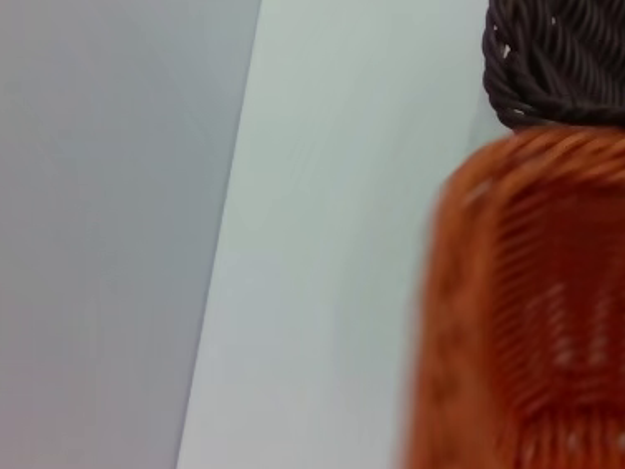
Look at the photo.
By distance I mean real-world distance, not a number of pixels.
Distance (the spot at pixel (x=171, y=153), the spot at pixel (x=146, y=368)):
12 centimetres.
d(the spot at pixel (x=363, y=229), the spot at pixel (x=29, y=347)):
19 centimetres.
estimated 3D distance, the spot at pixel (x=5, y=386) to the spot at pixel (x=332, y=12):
32 centimetres.
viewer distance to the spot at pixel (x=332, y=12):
63 centimetres.
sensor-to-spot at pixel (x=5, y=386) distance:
43 centimetres.
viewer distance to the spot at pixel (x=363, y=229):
55 centimetres.
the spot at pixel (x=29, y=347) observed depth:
44 centimetres.
